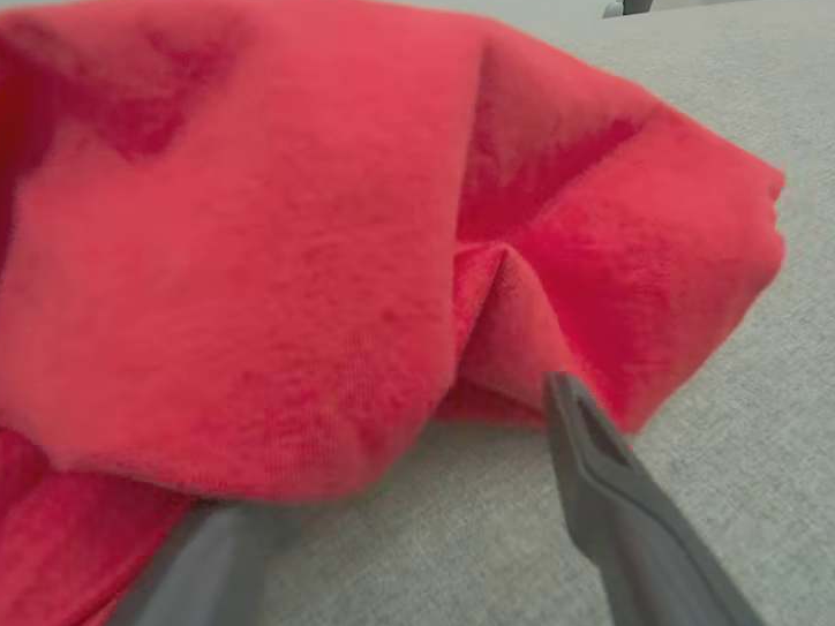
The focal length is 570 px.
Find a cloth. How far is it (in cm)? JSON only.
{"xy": [219, 232], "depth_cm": 7.6}
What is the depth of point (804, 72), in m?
0.344
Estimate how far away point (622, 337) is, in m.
0.119
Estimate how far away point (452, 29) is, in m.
0.091
